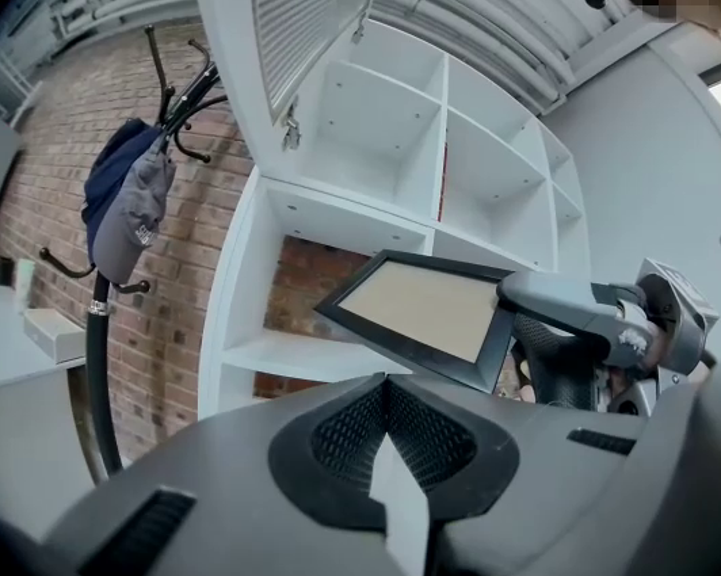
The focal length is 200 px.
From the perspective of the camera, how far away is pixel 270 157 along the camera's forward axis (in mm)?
259

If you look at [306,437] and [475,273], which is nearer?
[306,437]

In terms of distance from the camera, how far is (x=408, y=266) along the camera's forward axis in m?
0.21

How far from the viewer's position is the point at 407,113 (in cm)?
40.0

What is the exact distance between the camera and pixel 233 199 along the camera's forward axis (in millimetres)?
542

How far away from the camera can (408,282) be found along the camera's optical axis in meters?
0.19

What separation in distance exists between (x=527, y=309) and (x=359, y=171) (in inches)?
23.07

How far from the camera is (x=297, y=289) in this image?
22.49 inches

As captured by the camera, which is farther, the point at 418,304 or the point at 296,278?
the point at 296,278

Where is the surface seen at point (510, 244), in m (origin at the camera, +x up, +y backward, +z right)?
(0.143, -0.569, 0.497)

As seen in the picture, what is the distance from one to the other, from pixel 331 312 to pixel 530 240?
0.65 metres

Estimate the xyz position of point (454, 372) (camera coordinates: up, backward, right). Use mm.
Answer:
(-48, -104, 52)

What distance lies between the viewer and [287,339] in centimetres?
42.6

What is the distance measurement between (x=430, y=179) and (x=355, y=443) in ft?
1.35

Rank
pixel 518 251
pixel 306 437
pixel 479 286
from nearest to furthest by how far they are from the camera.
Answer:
pixel 306 437
pixel 479 286
pixel 518 251

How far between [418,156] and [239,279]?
47.0cm

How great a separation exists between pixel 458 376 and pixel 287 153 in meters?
0.41

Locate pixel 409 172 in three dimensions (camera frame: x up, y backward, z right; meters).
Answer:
(0.299, -0.474, 0.123)

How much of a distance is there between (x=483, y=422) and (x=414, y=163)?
54.8 cm

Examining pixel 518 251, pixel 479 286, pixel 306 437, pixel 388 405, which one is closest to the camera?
pixel 306 437

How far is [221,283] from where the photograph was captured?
250mm

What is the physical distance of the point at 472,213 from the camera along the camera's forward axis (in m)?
0.64

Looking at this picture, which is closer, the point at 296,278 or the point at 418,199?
the point at 418,199
